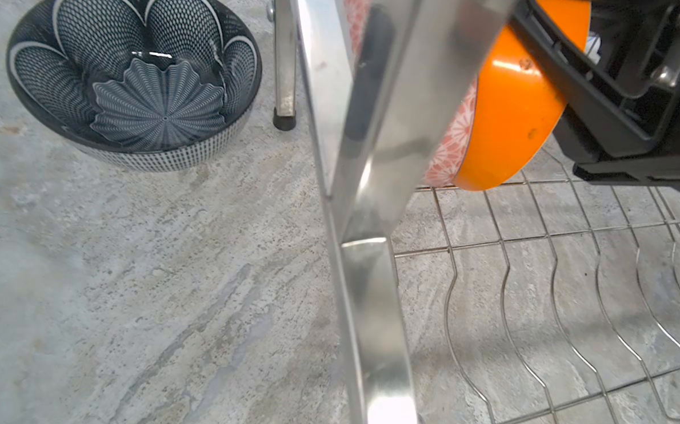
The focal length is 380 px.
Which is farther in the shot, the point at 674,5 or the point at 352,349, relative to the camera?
the point at 674,5

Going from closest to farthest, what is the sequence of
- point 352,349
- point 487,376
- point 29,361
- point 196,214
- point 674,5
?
1. point 352,349
2. point 674,5
3. point 29,361
4. point 487,376
5. point 196,214

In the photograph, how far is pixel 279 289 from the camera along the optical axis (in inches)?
9.18

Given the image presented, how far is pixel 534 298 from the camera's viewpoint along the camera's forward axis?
0.253 m

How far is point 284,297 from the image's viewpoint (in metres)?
0.231

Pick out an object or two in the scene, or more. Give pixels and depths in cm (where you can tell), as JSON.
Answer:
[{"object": "dish rack", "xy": [304, 35], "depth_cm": 10.1}, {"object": "table", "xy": [90, 301], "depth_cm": 21.8}, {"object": "orange bowl", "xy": [506, 87], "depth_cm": 14.7}, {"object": "wire shelf", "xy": [594, 360]}, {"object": "dark bowl", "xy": [137, 76], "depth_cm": 26.5}]

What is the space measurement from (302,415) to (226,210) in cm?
12.3

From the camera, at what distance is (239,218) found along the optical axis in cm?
25.2

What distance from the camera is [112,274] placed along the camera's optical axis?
0.226m

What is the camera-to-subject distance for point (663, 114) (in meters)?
0.124

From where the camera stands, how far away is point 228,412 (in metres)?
0.200

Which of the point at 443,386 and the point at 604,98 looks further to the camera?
the point at 443,386

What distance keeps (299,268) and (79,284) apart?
113 millimetres

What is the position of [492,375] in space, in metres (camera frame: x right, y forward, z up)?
(0.096, 0.225, -0.096)

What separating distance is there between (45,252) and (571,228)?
0.346 metres

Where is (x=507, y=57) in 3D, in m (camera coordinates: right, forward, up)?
(0.065, 0.144, 0.056)

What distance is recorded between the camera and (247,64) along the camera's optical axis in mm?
241
